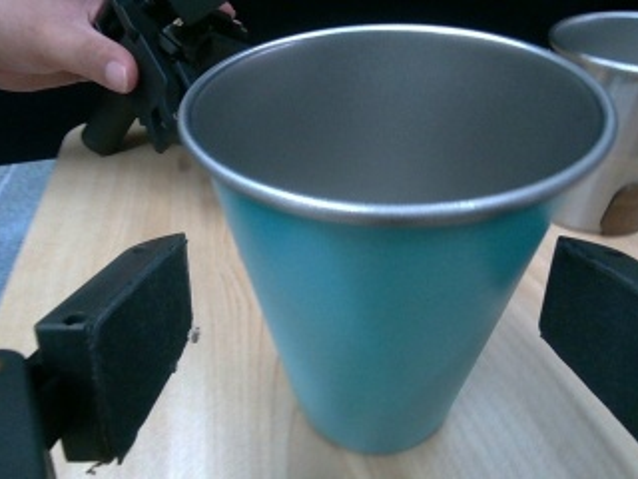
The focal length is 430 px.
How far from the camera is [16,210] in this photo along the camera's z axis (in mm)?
1358

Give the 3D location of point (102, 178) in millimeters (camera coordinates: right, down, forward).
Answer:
(-141, -40, 283)

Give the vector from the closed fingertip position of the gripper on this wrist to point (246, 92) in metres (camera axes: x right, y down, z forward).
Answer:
(-0.029, -0.045, 0.003)

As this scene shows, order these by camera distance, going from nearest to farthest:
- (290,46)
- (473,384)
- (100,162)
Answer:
(290,46) → (473,384) → (100,162)

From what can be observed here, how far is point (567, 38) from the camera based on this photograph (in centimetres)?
20.3

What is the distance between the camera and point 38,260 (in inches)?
8.90

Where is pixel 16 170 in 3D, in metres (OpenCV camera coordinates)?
(-1.078, -0.246, 1.545)

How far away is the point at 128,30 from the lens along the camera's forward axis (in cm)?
21.9

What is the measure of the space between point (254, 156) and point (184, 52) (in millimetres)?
151

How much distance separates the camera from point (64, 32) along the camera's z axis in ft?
0.712

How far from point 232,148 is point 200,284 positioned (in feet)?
0.363

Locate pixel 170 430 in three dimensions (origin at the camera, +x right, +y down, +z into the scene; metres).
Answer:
(-0.053, 0.068, 0.154)

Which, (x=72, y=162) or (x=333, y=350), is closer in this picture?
(x=333, y=350)

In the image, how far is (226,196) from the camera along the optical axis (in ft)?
0.272

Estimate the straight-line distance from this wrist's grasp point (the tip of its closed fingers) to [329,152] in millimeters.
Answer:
42

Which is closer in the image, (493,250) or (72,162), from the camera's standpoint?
(493,250)

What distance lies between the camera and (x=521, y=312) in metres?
0.184

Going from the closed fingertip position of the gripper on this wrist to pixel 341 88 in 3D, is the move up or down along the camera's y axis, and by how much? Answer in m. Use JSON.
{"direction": "up", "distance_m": 0.052}

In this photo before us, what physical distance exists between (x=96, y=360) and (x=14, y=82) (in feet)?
0.876

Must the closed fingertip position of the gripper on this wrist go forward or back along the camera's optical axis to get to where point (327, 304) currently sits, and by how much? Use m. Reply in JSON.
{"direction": "back", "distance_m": 0.025}

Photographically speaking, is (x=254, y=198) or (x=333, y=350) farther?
(x=333, y=350)

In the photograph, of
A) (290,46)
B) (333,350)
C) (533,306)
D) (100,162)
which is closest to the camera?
(333,350)

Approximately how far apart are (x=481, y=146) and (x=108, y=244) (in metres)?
0.196

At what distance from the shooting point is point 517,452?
0.463 ft

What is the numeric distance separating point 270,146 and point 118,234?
15.2cm

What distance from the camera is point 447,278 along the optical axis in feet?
0.258

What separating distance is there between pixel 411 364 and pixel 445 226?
0.150 ft
